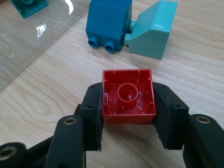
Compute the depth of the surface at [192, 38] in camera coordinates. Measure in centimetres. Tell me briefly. It's 13.4 cm away.
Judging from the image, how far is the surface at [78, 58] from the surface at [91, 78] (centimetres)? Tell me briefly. Estimated: 2.5 cm.
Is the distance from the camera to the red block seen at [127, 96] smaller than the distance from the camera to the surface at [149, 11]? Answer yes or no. Yes
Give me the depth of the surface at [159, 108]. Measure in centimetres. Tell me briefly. It's roughly 7.7 cm from the lens.
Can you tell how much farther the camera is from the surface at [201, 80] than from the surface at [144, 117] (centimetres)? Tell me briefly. Roughly 3.5 cm farther from the camera.
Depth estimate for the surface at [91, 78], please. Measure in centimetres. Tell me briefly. Around 12.6 cm.
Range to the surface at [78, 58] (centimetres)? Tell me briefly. Its depth is about 13.6 cm.
